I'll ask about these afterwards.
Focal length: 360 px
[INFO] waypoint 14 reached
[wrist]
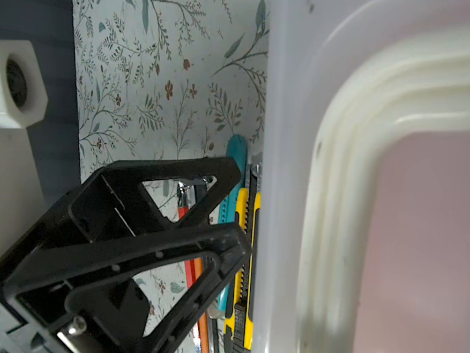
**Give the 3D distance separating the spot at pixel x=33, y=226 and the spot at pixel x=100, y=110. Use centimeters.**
About 38.4 centimetres.

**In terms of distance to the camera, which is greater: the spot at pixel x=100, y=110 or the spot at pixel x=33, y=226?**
The spot at pixel x=100, y=110.

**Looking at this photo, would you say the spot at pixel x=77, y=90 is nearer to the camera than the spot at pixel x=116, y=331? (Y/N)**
N.

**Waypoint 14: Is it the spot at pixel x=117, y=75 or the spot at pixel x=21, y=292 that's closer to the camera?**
The spot at pixel x=21, y=292.

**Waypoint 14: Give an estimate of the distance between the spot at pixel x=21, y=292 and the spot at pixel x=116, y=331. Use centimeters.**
About 3.6 centimetres.

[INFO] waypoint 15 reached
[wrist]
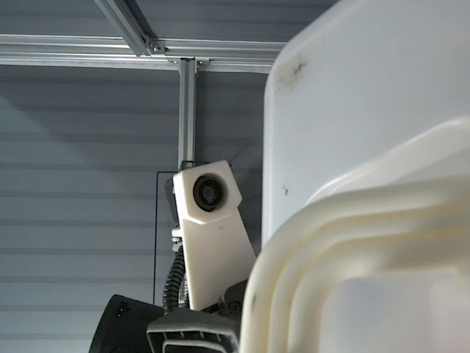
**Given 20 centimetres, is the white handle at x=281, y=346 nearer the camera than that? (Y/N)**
Y.

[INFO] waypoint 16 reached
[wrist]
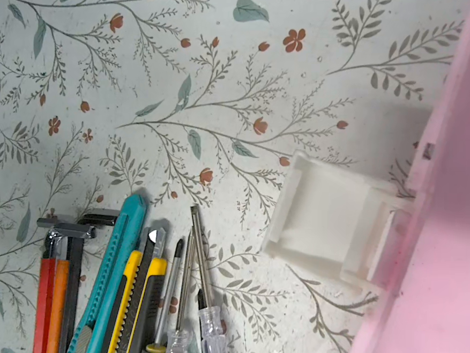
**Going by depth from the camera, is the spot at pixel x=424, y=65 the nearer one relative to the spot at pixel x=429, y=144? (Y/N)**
N.

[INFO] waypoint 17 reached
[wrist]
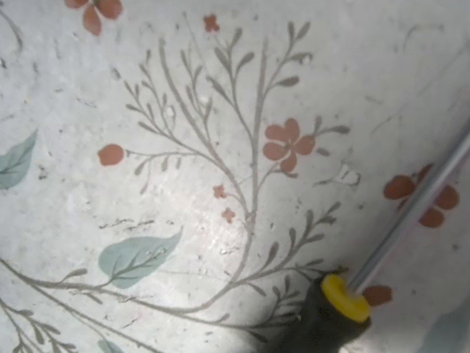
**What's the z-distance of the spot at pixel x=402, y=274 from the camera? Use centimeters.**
About 9.2 centimetres.

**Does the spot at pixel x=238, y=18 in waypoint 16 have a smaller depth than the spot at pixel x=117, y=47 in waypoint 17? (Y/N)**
N.

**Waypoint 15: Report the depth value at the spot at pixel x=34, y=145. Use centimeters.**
About 83.1 centimetres.

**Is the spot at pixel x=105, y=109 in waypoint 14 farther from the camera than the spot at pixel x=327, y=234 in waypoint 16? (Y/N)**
Y.

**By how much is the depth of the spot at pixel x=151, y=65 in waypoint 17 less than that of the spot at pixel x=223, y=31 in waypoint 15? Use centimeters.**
65.3 centimetres.

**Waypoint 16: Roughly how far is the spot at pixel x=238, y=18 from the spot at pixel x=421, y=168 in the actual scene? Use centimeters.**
About 19.3 centimetres.

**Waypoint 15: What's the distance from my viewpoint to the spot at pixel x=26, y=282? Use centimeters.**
About 80.3 centimetres.

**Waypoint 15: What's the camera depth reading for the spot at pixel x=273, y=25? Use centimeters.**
About 71.4 centimetres.

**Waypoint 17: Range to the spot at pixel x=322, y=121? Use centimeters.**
About 8.9 centimetres.

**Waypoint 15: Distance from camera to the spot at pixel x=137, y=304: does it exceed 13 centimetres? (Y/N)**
Y.

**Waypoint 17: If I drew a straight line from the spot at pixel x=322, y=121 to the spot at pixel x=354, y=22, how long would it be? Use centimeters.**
About 2.1 centimetres.

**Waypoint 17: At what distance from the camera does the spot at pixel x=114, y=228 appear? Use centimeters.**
About 11.4 centimetres.

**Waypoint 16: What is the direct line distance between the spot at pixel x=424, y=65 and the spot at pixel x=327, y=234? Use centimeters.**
About 12.9 centimetres.

